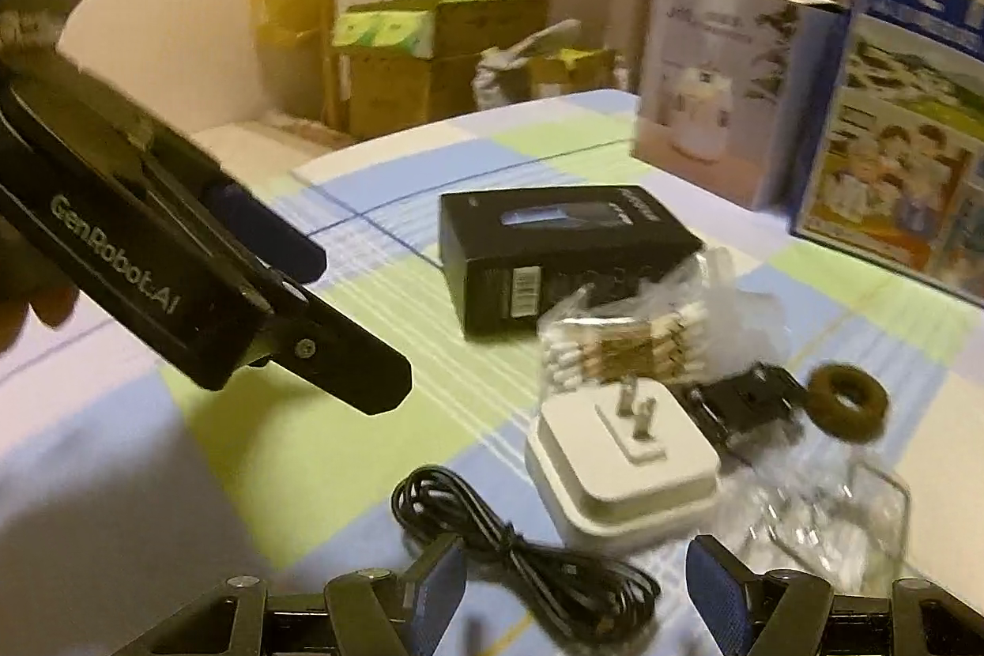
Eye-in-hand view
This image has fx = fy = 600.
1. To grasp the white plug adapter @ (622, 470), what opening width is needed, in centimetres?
About 6.6 cm.
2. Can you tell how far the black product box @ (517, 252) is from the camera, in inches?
About 10.7 in.
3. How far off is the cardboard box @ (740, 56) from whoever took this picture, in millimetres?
About 383 mm.
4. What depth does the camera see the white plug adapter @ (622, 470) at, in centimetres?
About 20.1 cm.
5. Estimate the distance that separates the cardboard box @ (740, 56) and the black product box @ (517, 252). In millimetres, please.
About 272 mm.
